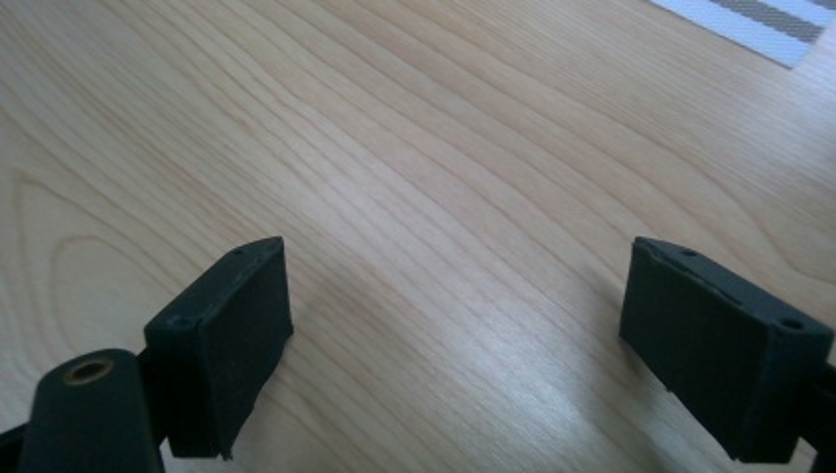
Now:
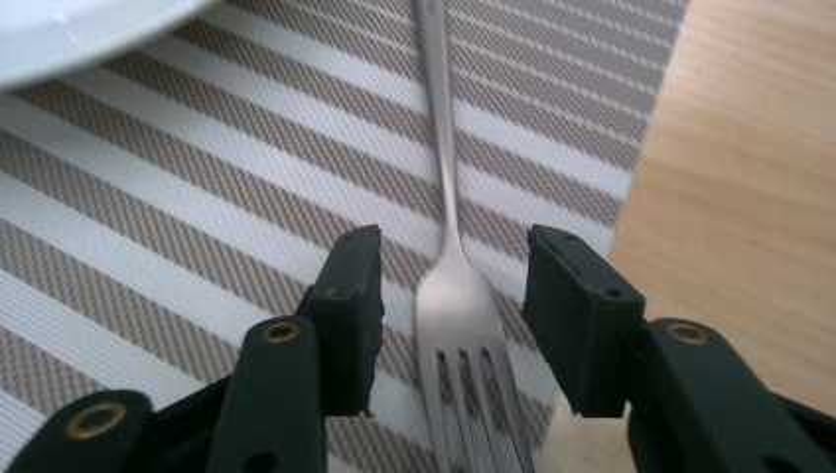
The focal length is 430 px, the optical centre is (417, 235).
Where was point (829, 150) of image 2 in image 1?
out of view
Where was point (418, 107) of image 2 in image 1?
out of view
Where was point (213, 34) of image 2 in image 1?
out of view
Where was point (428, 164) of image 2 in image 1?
out of view
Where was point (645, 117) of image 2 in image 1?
out of view
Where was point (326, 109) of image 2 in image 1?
out of view
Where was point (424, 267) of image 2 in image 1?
out of view
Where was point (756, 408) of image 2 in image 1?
on the gripper
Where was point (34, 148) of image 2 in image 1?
out of view
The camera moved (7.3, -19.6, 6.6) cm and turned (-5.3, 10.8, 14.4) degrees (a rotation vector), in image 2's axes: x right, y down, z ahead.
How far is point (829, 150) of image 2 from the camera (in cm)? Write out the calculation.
In image 1: out of view, so can't triangulate
Depth ~ 14.7 cm
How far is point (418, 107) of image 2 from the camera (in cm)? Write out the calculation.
In image 1: out of view, so can't triangulate
Depth ~ 14.6 cm
